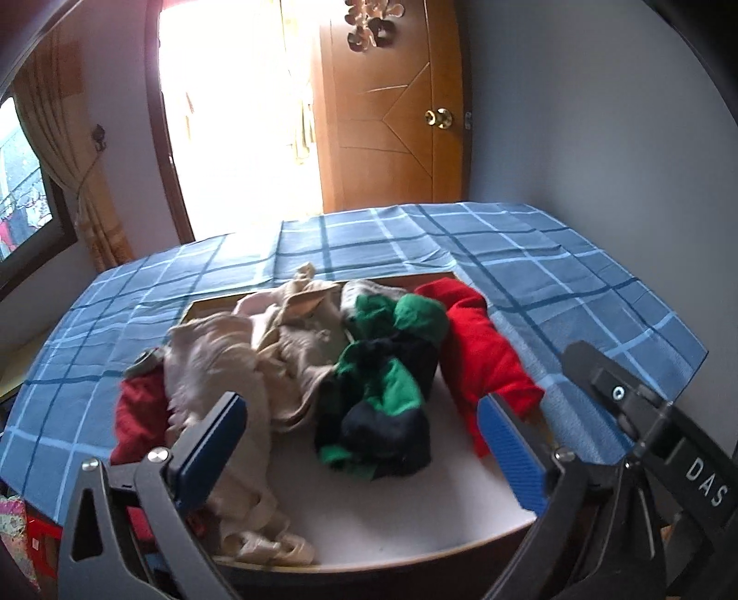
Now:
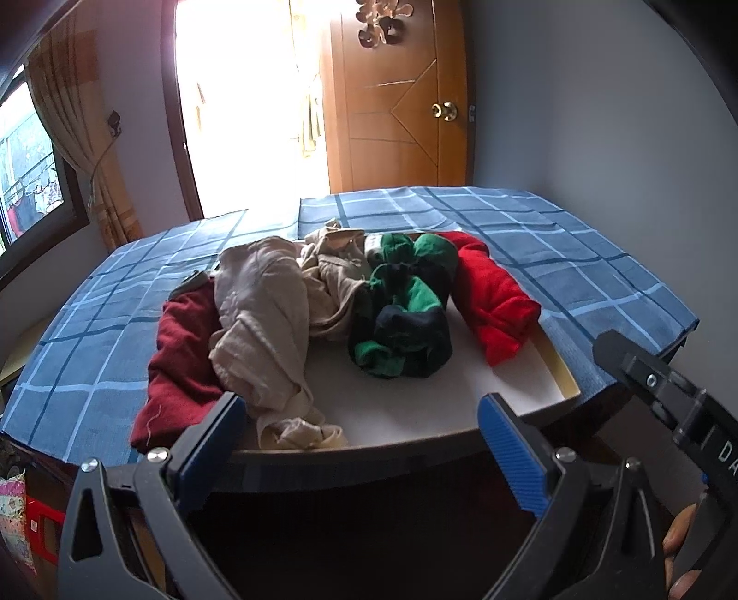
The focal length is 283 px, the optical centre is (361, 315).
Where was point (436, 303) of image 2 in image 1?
[415, 401]
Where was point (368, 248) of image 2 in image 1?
[343, 305]
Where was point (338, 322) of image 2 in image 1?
[301, 419]
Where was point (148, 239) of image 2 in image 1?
[128, 266]
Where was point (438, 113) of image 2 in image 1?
[432, 121]
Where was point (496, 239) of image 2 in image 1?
[495, 272]
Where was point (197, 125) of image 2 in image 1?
[186, 135]
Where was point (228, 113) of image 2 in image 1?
[218, 121]
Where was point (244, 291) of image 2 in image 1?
[191, 389]
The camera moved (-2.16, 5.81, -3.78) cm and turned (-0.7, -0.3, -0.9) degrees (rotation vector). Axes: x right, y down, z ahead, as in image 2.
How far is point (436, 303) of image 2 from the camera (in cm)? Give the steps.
In image 1: (415, 401)
Lens distortion: small
Without the rotation = (415, 401) rotated by (0.7, 0.3, 0.9) degrees = (415, 398)
Disparity in y = 398 - 303 = 95 px
Pixels from centre = 398 - 315 = 83 px
Depth = (focal length * move down - pixels from centre * move ahead) / disparity = (283 * 5.81 - 83 * (-3.78)) / 95 = (1644.23 - (-313.74)) / 95 = 1957.97 / 95 = 20.6 cm
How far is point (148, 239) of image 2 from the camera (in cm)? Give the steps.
In image 1: (128, 266)
Lens distortion: too large to triangulate
Estimated depth: about 53.6 cm
